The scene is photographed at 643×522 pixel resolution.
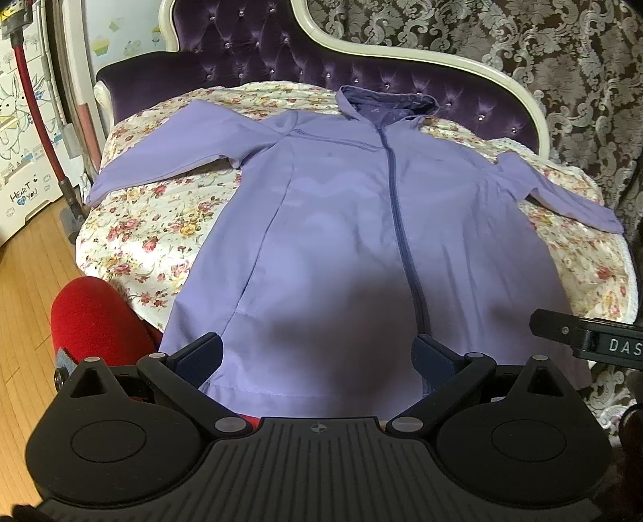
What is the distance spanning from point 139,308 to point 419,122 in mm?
621

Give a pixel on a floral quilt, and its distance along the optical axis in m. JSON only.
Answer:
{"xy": [153, 237], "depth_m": 0.355}

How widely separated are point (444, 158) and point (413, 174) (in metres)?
0.110

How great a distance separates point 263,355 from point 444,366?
6.59 inches

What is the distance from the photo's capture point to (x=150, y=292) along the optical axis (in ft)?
0.986

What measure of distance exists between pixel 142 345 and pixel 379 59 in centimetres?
90.2

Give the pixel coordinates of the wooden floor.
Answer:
(28, 273)

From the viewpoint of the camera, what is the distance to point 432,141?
51.6 cm

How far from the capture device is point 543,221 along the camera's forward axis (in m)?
0.425

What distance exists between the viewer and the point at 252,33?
0.737 m

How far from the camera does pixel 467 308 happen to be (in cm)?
27.0

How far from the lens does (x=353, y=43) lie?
723mm

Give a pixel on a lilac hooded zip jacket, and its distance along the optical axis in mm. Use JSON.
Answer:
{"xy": [342, 225], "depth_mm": 323}

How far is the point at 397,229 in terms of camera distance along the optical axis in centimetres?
34.7

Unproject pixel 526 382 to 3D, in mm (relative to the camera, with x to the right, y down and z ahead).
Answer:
(61, 34, 67)

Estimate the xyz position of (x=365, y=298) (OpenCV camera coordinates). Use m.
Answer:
(0.044, 0.027, 0.268)

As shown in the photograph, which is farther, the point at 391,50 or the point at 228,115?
the point at 391,50

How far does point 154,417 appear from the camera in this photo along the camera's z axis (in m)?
0.057

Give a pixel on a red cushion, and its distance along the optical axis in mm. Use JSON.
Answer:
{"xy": [97, 317], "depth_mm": 221}

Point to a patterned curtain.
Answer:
(563,60)

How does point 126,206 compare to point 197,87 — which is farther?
point 197,87

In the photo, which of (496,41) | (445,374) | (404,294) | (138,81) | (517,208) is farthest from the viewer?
(138,81)
